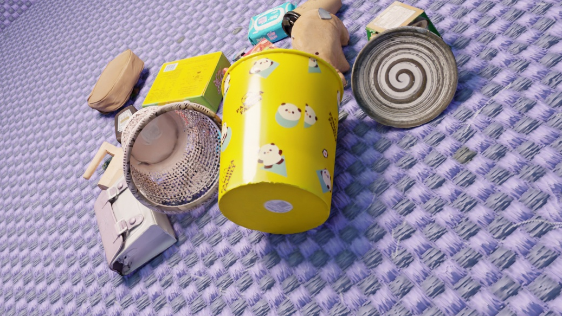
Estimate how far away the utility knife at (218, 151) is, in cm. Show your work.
Edge pixels: (219, 121), (217, 174)
Real span parallel to the image plane ≈ 11.7 cm
Span in the image = √((219 − 217)² + (174 − 121)²) = 53 px
Focal length ≈ 500 px
Distance = focal length × real span ÷ span in the image = 500 × 11.7 ÷ 53 = 110.4 cm
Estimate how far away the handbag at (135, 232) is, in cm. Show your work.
Edge pixels: (103, 190), (150, 260)
Real span parallel to the image plane ≈ 18.1 cm
Span in the image = √((150 − 103)² + (260 − 190)²) = 84 px
Distance = focal length × real span ÷ span in the image = 500 × 18.1 ÷ 84 = 107.7 cm
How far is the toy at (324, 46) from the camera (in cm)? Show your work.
Edge pixels: (292, 26), (349, 68)
Real span parallel to the image plane ≈ 14.7 cm
Span in the image = √((349 − 292)² + (68 − 26)²) = 71 px
Distance = focal length × real span ÷ span in the image = 500 × 14.7 ÷ 71 = 103.5 cm
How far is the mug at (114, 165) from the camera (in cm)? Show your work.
Edge pixels: (122, 148), (98, 185)
Real span parallel to the image plane ≈ 10.8 cm
Span in the image = √((122 − 98)² + (185 − 148)²) = 44 px
Distance = focal length × real span ÷ span in the image = 500 × 10.8 ÷ 44 = 122.7 cm
